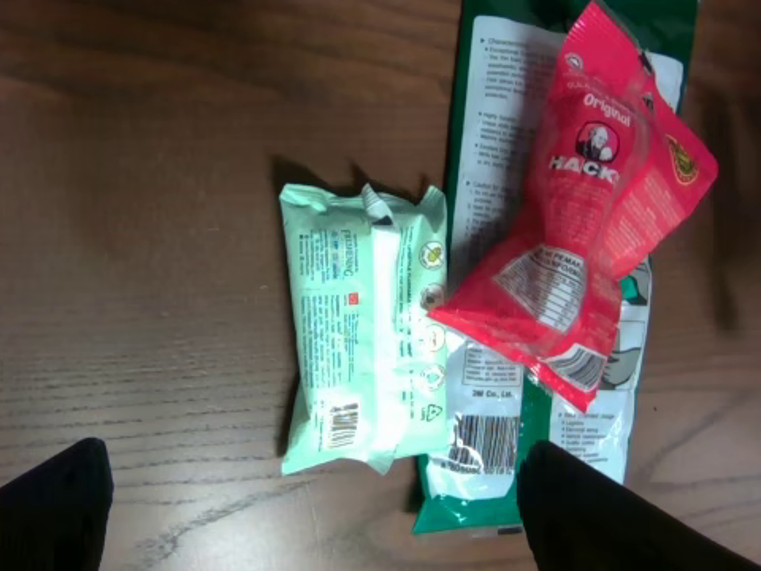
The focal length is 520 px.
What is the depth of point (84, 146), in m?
0.21
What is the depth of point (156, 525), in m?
0.24
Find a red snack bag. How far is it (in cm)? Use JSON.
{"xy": [622, 167], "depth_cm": 21.2}
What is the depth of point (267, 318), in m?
0.24
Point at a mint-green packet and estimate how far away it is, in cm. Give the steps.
Position in the image: (365, 240)
Opposite edges: (362, 193), (366, 461)
Size in pixels = √((366 − 362)² + (461 − 193)²) = 268 px
Actual size ≈ 12.5 cm
Distance = focal length × actual size / size in pixels = 520 × 12.5 / 268 = 24.3 cm
